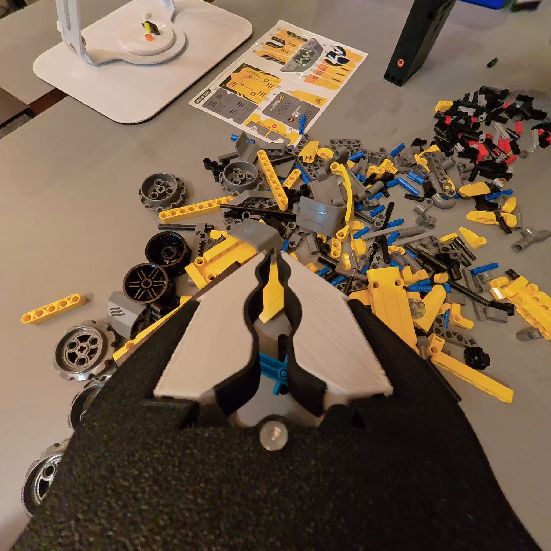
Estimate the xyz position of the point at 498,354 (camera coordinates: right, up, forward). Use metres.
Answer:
(0.166, -0.059, 0.182)

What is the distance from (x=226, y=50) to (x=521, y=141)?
1.140 feet

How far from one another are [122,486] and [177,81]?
35.6cm

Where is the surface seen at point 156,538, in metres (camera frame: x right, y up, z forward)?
(-0.019, -0.042, 0.039)

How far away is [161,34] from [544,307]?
0.472 m

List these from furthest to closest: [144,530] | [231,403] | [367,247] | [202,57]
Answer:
[202,57] > [367,247] > [231,403] > [144,530]

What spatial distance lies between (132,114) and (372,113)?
10.07 inches

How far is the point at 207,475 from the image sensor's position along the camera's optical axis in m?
0.046

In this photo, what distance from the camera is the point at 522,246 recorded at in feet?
0.687

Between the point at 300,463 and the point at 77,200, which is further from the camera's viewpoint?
the point at 77,200

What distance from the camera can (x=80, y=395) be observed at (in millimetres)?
155

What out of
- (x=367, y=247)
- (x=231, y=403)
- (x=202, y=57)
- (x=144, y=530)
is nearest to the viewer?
(x=144, y=530)

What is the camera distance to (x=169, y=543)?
0.038 metres

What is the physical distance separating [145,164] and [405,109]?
28.3cm

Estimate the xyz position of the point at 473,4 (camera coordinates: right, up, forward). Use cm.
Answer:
(28.5, 39.0, 35.9)

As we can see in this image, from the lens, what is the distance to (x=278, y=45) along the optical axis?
0.312m

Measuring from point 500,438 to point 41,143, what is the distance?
455 millimetres

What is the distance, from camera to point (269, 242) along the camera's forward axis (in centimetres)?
18.3

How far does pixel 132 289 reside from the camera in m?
0.175

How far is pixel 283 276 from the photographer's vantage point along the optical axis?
0.411 ft

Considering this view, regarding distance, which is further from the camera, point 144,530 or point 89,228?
point 89,228

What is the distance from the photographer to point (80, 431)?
0.183 feet

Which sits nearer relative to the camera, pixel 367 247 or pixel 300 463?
pixel 300 463
